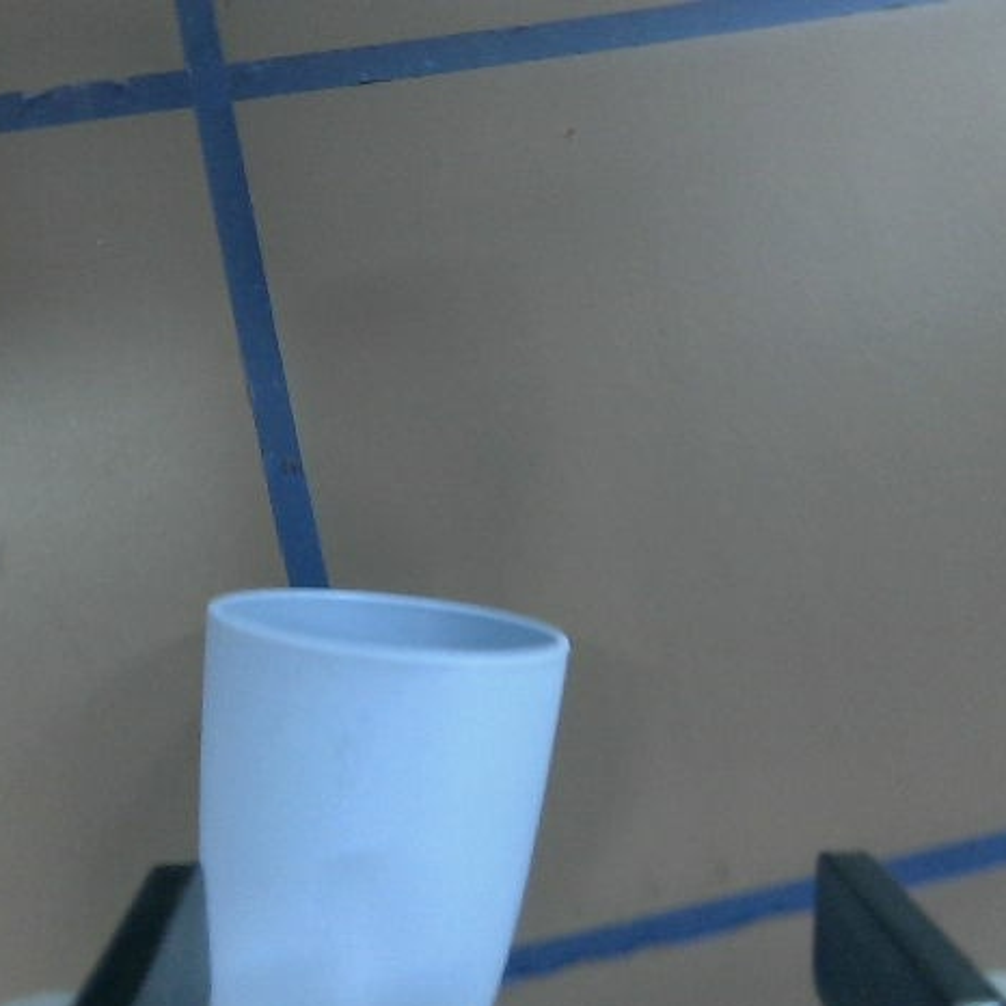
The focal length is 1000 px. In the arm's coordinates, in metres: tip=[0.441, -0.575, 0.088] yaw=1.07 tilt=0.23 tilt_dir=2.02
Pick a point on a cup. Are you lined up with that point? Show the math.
Cup: at (378, 728)
Going straight down, the gripper lands at: (473, 840)
Gap right in the image ≈ -0.018 m
Gap up in the image ≈ 0.022 m
Image right, in the arm's axes = (cos(yaw), sin(yaw)) = (cos(1.07), sin(1.07)) = (0.480, 0.877)
Image up, in the arm's axes = (-sin(yaw), cos(yaw)) = (-0.877, 0.480)
Move = gap right × image right + gap up × image up = -0.018 × (0.480, 0.877) + 0.022 × (-0.877, 0.480) = (-0.028, -0.005) m
New position = tip + move = (0.441, -0.575) + (-0.028, -0.005) = (0.413, -0.580) m
Distance to move = √((-0.028)² + (-0.005)²) = 0.028 m
Lined up (within 0.02 m)? 0.028 ≥ 0.02, so no
